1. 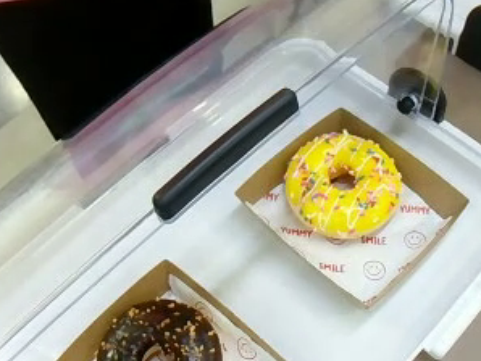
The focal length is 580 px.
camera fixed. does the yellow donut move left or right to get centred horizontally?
left
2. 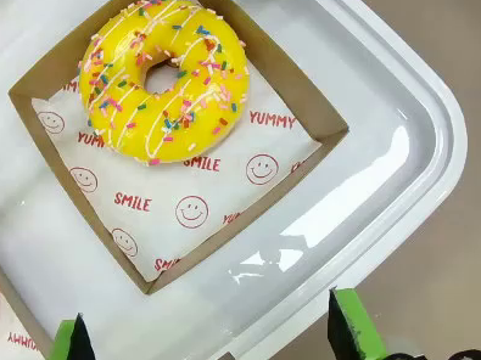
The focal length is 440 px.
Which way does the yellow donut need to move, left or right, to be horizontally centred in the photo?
right
